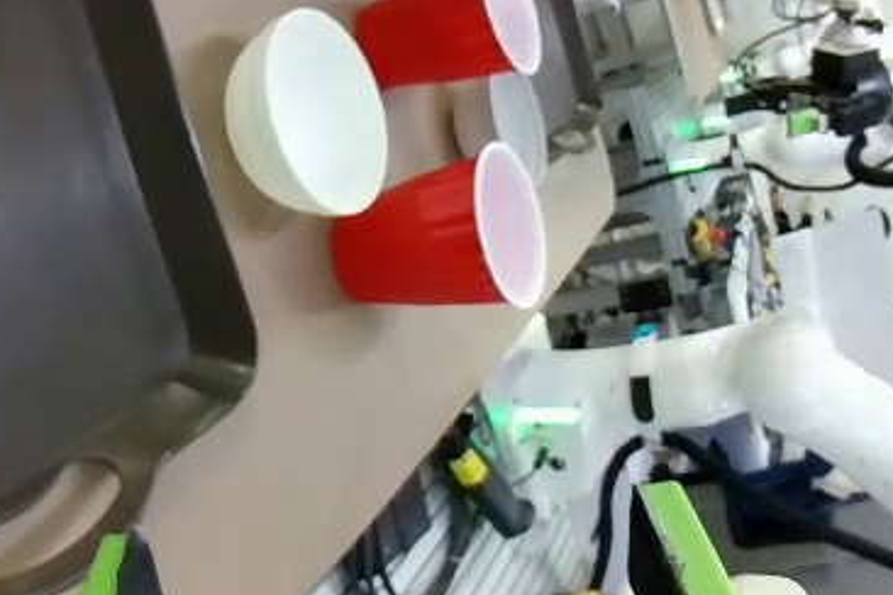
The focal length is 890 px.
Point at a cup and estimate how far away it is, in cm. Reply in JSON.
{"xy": [457, 235], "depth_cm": 47.7}
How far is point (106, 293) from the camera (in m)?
0.368
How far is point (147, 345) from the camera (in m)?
0.385
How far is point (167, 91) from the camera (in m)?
0.392
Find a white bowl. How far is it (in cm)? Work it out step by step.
Pixel: (303, 106)
Endpoints: (288, 13), (321, 213)
Apparent span = √((321 − 288)² + (213 − 13)²) = 203 px
Actual span ≈ 10.4 cm
Depth = focal length × actual span ÷ apparent span = 890 × 10.4 ÷ 203 = 45.6 cm
